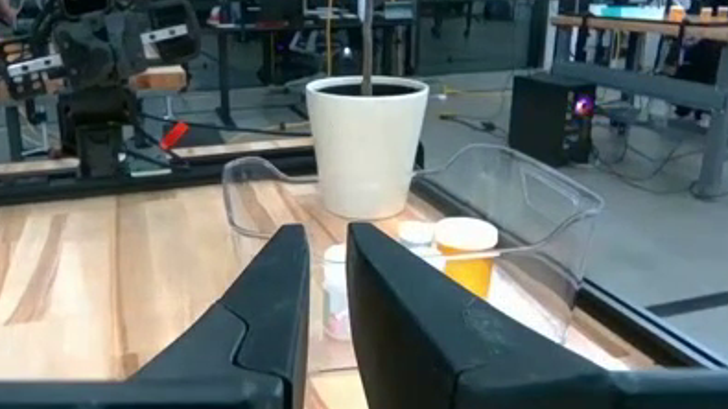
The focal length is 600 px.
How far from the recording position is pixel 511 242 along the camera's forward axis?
1.886ft

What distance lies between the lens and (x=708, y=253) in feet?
8.670

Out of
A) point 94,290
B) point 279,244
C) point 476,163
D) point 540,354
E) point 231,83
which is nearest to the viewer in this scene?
point 540,354

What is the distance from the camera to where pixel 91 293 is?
0.491m

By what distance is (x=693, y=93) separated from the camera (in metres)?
3.177

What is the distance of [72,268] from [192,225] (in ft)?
0.452

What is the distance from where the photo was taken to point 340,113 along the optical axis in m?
0.612

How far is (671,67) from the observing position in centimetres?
342.4

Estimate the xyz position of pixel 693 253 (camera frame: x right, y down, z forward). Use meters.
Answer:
(1.309, 0.186, 2.639)

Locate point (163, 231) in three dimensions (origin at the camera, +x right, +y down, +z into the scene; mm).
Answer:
(-214, 29, 621)

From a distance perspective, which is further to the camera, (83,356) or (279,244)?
(83,356)

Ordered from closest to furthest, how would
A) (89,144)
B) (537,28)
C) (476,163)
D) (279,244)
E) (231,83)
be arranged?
(279,244)
(476,163)
(89,144)
(231,83)
(537,28)

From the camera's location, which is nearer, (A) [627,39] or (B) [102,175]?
(B) [102,175]

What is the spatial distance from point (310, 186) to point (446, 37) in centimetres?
473.8

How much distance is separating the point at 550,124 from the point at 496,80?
5.928 ft

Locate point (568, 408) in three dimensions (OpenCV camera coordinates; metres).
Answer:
(0.014, 0.014, 0.045)

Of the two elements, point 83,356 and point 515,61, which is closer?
point 83,356

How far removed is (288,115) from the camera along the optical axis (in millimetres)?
4488

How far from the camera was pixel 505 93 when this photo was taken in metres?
5.235

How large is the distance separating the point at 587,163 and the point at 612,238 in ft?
3.661

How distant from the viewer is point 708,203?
3.168 meters

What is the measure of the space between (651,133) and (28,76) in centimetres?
409.5

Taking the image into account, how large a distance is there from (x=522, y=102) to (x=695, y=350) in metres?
3.493
